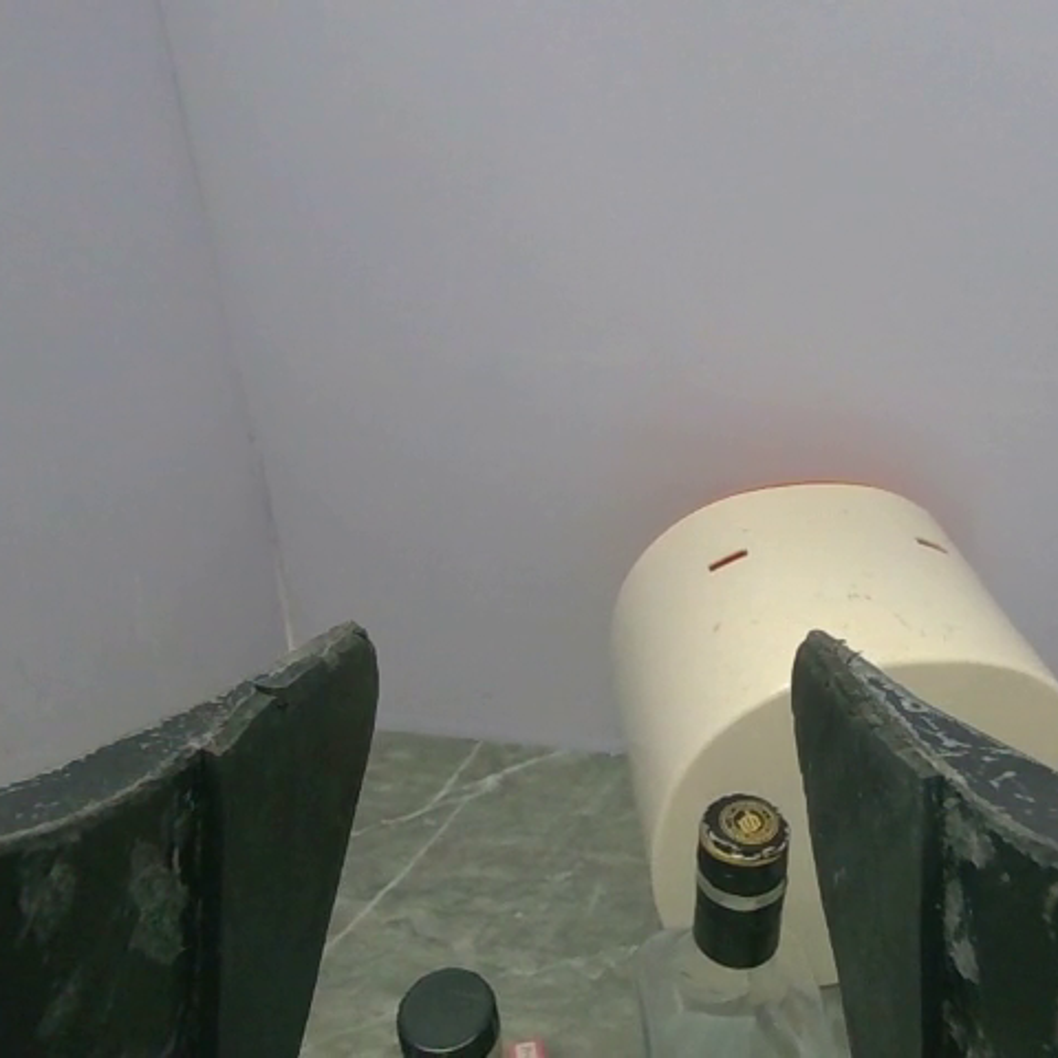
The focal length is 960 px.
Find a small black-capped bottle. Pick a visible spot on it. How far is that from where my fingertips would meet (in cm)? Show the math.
Where the fingertips would meet: at (582, 647), depth ≈ 14.9 cm
Small black-capped bottle: at (446, 1012), depth ≈ 26.7 cm
Ahead = object depth - fingertip depth = 26.7 - 14.9 = 11.8 cm
Right of the fingertips ≈ -4.3 cm
Down from the fingertips ≈ 11.7 cm
Straight-line distance = sqrt(ahead^2 + right^2 + down^2) = sqrt(11.8^2 + (-4.3)^2 + 11.7^2) = 17.2 cm
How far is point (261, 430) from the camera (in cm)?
65.5
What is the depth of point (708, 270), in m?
0.55
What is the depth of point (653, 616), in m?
0.53
